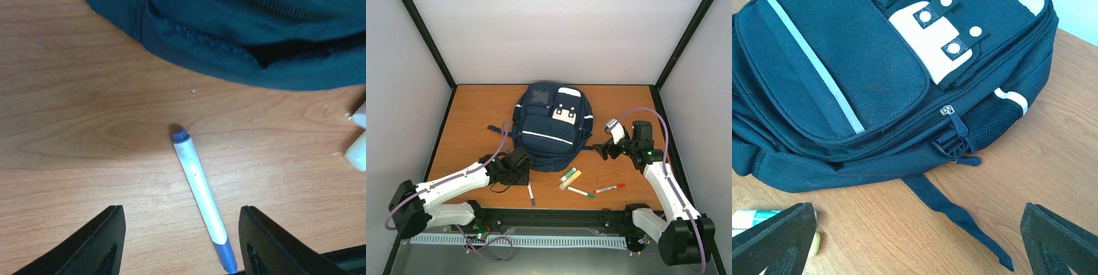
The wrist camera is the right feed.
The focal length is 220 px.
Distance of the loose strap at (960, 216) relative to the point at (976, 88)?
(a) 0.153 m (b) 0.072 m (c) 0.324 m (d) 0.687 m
(a) 0.153 m
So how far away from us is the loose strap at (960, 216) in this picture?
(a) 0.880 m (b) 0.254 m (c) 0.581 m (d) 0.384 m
(b) 0.254 m
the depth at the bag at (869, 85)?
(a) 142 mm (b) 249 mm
(b) 249 mm
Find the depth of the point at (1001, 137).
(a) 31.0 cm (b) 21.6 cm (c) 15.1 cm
(a) 31.0 cm
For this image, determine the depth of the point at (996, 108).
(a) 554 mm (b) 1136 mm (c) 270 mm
(c) 270 mm
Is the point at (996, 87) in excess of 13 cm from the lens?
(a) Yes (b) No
(a) Yes
